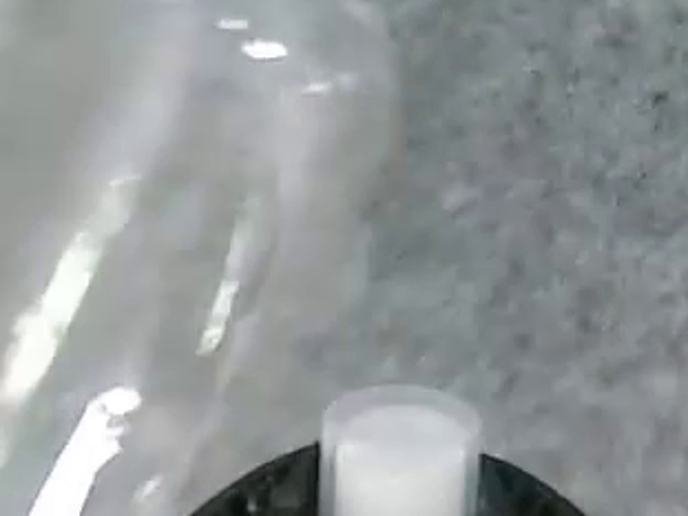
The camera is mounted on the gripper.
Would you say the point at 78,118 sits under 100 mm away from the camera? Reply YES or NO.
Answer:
NO
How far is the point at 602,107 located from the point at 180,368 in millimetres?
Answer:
80
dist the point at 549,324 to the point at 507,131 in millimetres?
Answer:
32
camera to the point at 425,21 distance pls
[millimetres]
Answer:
148
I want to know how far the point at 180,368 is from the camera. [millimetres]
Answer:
168
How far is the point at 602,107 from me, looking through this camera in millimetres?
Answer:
148
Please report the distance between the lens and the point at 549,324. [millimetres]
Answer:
158
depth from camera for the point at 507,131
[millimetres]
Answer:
151
